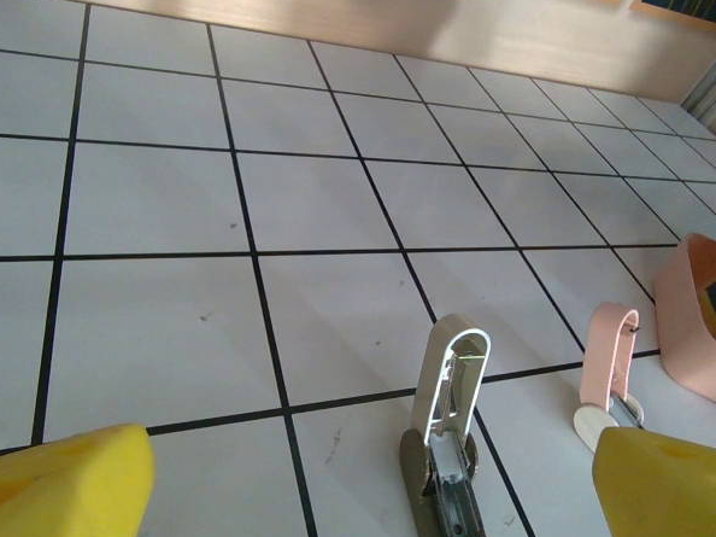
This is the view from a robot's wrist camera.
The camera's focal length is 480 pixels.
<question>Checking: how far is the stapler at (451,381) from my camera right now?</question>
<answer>Approximately 7.8 inches.</answer>
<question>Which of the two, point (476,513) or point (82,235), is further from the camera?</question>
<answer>Point (82,235) is deeper.</answer>
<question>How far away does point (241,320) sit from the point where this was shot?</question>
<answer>Somewhere near 9.9 inches.</answer>
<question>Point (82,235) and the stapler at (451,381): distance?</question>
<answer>Around 8.2 inches, point to point.</answer>
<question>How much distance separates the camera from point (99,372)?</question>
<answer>I'd say 8.3 inches.</answer>
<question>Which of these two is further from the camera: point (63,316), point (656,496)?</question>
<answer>The more distant is point (63,316).</answer>
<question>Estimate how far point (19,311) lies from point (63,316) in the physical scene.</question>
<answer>Approximately 0.7 inches.</answer>
